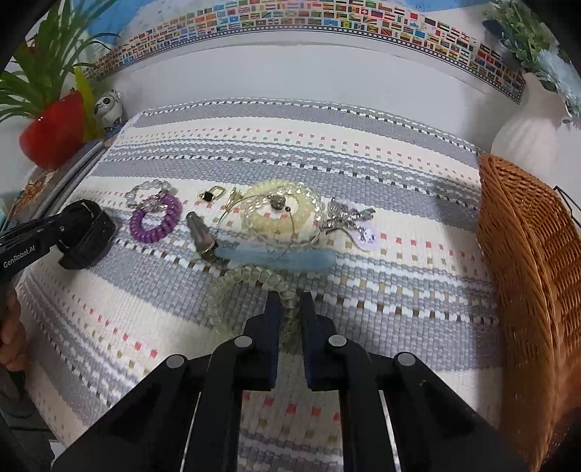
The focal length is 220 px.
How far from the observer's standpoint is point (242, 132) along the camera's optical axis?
240 mm

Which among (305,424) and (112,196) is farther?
(112,196)

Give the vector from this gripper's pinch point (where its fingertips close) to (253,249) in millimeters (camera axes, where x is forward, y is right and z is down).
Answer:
(17, -25, -31)

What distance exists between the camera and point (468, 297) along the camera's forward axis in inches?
4.82

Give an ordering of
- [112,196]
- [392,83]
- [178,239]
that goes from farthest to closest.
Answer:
[392,83] → [112,196] → [178,239]

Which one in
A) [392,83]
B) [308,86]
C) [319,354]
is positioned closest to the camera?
[319,354]

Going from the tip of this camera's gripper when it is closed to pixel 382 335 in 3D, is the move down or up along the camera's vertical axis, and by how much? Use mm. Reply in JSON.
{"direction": "down", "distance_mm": 18}

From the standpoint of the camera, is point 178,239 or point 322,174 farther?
point 322,174

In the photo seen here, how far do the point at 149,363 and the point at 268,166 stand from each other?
7.55 inches

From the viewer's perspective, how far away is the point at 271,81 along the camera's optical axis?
0.865ft

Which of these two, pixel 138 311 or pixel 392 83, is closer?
pixel 138 311

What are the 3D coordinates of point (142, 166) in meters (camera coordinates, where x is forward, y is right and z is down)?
(0.224, -0.183, -0.095)

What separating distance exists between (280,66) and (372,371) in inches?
13.48

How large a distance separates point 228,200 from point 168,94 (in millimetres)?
314

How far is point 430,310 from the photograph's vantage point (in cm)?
12.1

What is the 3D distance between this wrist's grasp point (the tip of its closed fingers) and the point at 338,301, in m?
0.028

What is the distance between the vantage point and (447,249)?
147 millimetres

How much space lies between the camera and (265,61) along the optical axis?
0.238 m

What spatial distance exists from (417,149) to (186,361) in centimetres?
29.4

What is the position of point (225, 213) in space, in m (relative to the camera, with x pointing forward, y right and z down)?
(0.171, -0.051, -0.023)

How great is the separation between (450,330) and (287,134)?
0.244 m

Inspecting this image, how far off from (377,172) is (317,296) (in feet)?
0.451

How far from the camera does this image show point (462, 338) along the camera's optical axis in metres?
0.106

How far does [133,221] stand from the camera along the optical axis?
16.2 cm

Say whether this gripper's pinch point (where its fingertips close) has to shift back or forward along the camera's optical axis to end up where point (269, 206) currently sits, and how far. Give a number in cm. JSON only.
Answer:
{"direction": "forward", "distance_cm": 3.2}

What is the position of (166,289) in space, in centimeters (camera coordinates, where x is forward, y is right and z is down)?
(13.4, -8.4, 3.2)

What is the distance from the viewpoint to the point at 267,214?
0.159 meters
